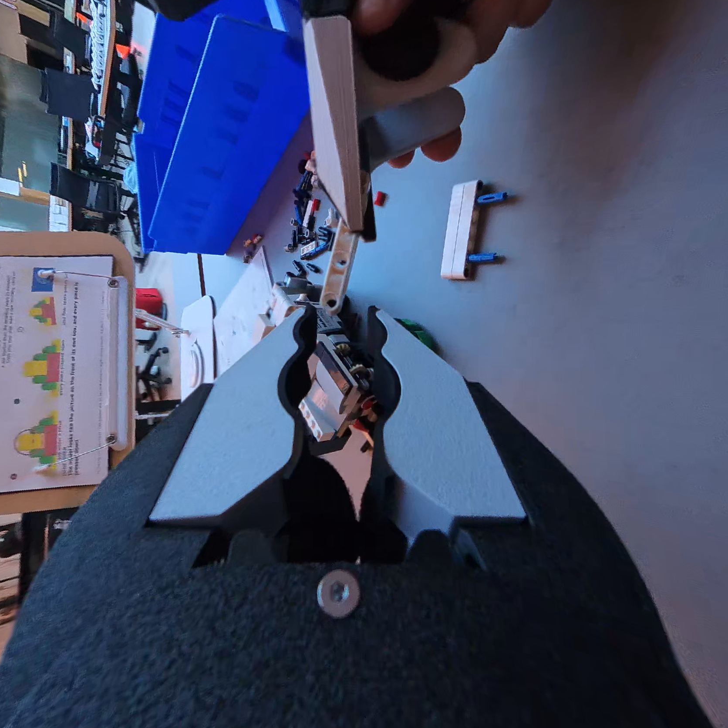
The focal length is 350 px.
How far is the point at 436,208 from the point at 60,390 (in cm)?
47.1

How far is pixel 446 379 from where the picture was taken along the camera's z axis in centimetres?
9.9

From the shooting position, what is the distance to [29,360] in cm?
40.3

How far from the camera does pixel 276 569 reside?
5.3cm

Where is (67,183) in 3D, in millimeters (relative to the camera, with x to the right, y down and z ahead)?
(-3330, -2034, 3675)

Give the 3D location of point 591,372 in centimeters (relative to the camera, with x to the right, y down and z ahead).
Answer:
(10.3, 0.3, 16.5)

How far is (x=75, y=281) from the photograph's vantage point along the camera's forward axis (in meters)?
0.419

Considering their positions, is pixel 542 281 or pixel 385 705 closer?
pixel 385 705

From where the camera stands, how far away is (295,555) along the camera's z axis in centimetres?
15.3

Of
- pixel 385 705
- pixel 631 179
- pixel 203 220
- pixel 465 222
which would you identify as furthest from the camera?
pixel 203 220

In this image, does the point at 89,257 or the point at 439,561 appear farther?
the point at 89,257

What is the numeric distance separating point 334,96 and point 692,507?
0.199m

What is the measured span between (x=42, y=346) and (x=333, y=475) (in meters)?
0.435

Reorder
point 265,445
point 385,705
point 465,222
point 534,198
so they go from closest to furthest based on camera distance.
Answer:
point 385,705 < point 265,445 < point 534,198 < point 465,222

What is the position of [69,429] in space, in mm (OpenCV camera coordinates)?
(-354, 77, 405)

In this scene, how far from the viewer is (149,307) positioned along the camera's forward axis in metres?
3.680

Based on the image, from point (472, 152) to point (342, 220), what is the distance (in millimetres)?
126

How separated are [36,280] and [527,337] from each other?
549 mm

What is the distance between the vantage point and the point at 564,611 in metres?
0.055

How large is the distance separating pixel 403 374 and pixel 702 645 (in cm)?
15.9

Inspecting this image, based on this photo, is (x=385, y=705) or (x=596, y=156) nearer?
(x=385, y=705)

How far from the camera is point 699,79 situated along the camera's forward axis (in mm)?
137

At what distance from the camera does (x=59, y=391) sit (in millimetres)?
406
